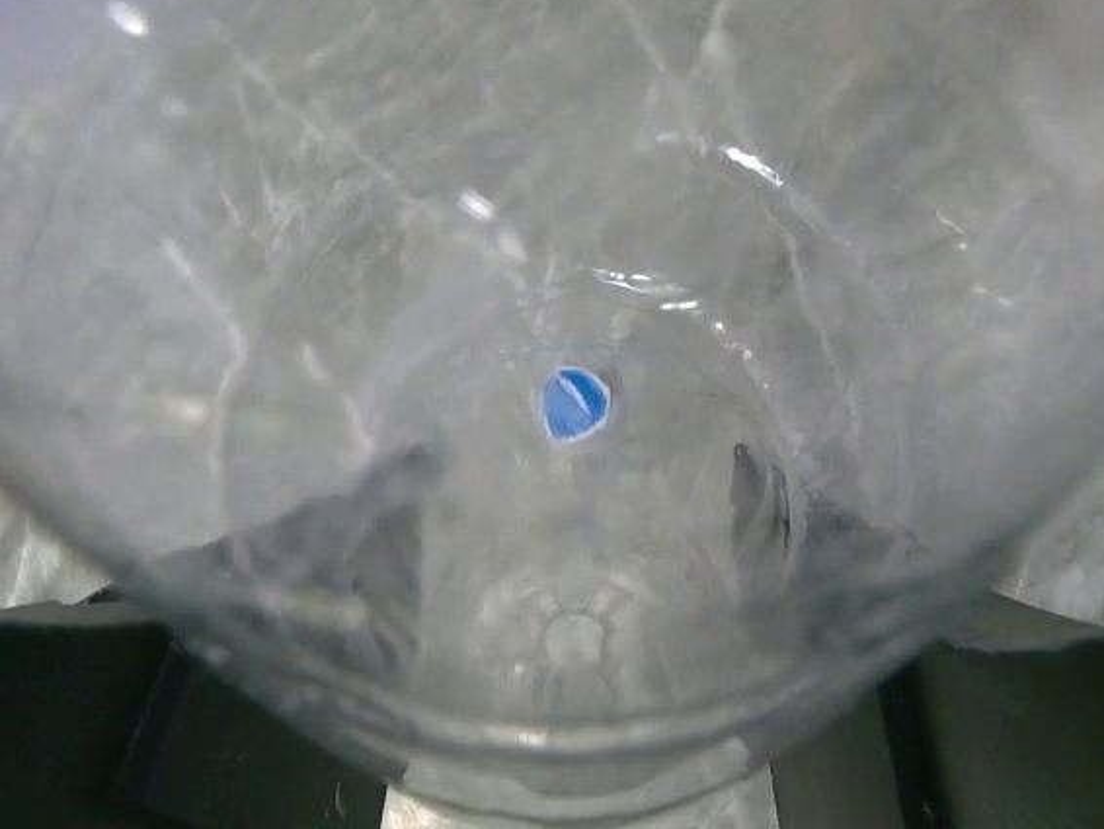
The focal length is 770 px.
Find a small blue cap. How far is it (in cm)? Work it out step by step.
Position in the image: (574, 398)
Endpoints: (574, 367), (574, 439)
Apparent size = 439 - 367 = 72 px
True size ~ 2.9 cm
Distance from the camera = focal length * true size / apparent size = 770 * 2.9 / 72 = 31.0 cm
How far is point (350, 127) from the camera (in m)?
0.368
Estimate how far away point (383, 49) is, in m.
0.384
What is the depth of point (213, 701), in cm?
6.9
